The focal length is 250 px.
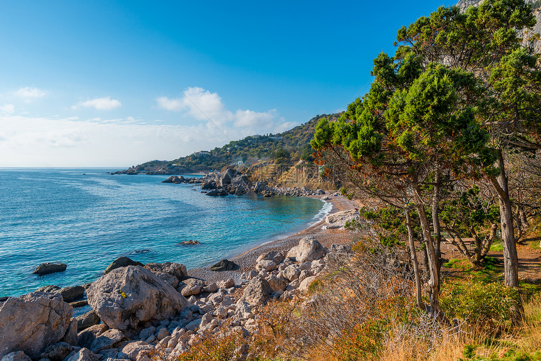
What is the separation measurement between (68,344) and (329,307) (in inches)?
375

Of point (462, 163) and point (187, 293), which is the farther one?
point (187, 293)

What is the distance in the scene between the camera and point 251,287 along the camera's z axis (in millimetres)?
12656

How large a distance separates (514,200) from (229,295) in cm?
1327

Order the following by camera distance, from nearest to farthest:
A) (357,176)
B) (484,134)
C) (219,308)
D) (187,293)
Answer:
(484,134), (357,176), (219,308), (187,293)

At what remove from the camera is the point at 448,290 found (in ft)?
23.6

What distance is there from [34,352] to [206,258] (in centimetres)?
1329

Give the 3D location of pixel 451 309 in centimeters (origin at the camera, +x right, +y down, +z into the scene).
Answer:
(459, 325, 628)

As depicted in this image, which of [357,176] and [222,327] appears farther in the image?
[222,327]

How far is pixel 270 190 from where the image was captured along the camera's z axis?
2805 inches

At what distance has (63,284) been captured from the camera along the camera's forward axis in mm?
16281

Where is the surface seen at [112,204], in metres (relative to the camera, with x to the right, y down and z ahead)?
(-31.54, 4.70, 49.50)

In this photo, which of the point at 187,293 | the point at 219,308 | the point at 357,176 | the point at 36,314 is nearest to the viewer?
the point at 357,176

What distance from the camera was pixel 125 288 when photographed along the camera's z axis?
1073 cm

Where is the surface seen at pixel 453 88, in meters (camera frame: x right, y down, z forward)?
(3.28, -1.64, 4.44)

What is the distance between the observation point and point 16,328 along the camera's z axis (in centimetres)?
838

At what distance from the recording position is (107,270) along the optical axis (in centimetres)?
1750

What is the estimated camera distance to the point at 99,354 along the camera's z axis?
348 inches

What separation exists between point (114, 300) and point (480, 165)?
13.0 metres

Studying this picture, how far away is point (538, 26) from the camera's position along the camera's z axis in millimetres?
41094

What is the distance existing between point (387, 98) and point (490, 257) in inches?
457

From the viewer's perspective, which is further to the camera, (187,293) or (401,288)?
(187,293)

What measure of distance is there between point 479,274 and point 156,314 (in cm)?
1385
